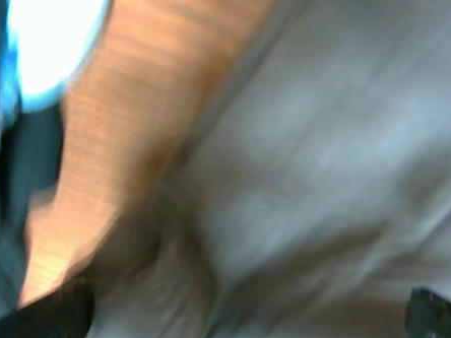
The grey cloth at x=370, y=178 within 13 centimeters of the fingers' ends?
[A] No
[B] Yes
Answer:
B
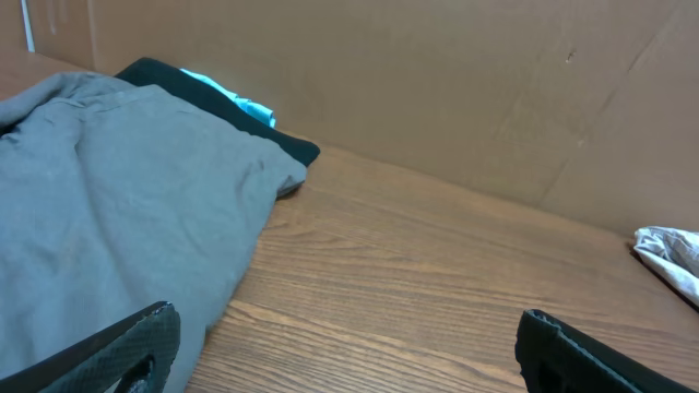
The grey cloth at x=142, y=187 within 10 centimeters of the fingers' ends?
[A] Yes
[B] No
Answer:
B
